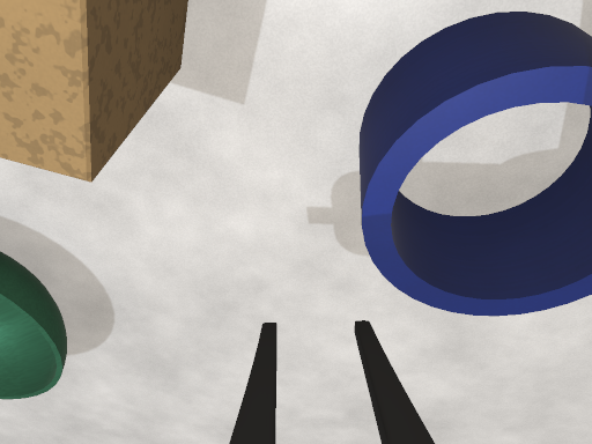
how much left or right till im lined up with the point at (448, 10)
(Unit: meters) right 0.045 meters
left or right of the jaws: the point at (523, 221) right
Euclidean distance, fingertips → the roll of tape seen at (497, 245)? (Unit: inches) about 3.5 inches
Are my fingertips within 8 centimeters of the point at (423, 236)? yes
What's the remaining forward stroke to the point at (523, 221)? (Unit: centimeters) about 4.7 centimeters
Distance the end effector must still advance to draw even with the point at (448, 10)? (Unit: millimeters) about 39 millimeters
